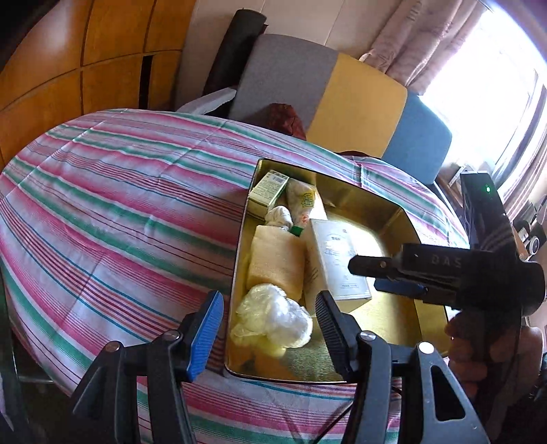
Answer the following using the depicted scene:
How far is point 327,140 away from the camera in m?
0.877

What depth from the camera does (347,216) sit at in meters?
0.345

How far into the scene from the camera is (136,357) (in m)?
0.062

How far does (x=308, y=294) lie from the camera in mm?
196

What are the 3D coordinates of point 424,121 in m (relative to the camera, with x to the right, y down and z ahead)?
(0.777, -0.587, 0.714)

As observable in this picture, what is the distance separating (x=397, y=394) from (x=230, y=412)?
7.65 inches

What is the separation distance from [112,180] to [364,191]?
1.356 ft

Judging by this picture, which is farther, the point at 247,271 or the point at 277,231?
the point at 277,231

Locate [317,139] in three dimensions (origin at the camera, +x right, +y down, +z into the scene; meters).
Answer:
(0.228, -0.461, 0.884)

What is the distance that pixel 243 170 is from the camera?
13.61 inches

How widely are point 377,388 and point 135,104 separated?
1.237 m

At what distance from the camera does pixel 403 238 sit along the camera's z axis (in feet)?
1.044

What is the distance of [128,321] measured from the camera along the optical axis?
0.506 feet

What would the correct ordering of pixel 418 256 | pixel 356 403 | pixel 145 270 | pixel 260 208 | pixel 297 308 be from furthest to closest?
pixel 260 208 > pixel 145 270 > pixel 297 308 > pixel 418 256 > pixel 356 403

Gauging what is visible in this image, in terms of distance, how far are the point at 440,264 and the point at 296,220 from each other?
183 mm

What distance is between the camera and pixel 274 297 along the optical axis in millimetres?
171

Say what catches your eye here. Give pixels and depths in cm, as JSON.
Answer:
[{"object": "yellow sponge", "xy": [275, 263], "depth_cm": 19.8}, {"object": "crumpled plastic bag", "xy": [274, 318], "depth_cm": 16.3}, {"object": "white box", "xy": [340, 263], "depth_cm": 19.2}, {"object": "gold tin box", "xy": [407, 318], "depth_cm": 24.2}, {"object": "green-and-white carton", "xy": [268, 190], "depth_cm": 26.9}, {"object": "striped cloth", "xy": [113, 205], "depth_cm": 23.0}]
